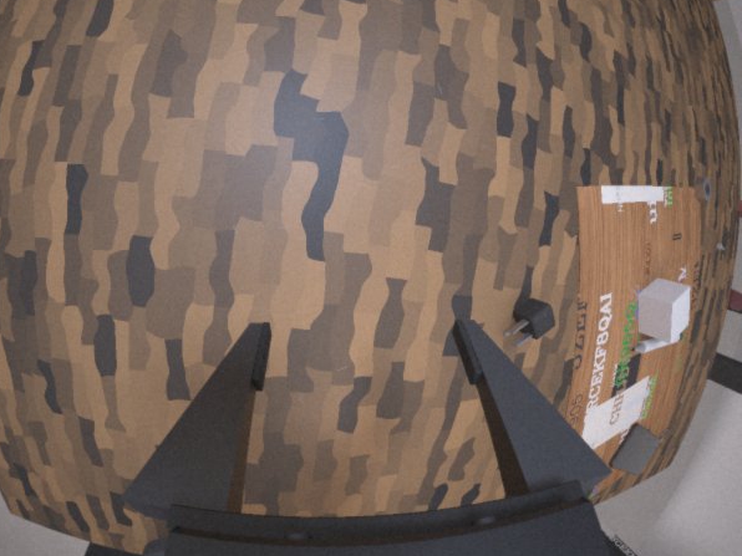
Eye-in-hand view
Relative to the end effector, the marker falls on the right.
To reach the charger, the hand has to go right.
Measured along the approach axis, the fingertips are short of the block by 10.0cm.
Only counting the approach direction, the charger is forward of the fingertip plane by 8.5cm.
